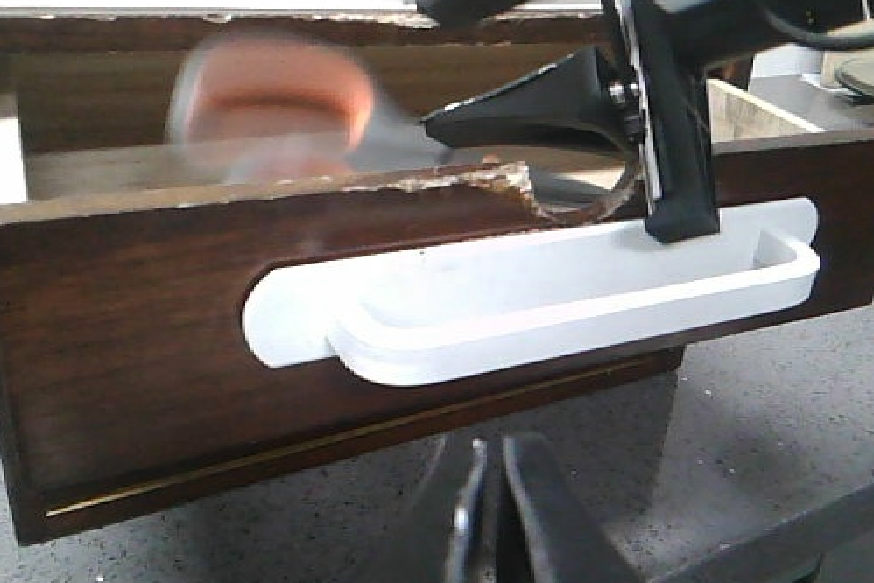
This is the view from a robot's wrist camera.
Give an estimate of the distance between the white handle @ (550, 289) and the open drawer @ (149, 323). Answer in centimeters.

My estimate is 11.1 cm.

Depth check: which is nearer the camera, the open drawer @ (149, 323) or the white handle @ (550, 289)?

Closer: the open drawer

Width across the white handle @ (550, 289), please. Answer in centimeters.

It measures about 3.7 cm.

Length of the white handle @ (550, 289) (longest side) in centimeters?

Around 17.9 cm long.

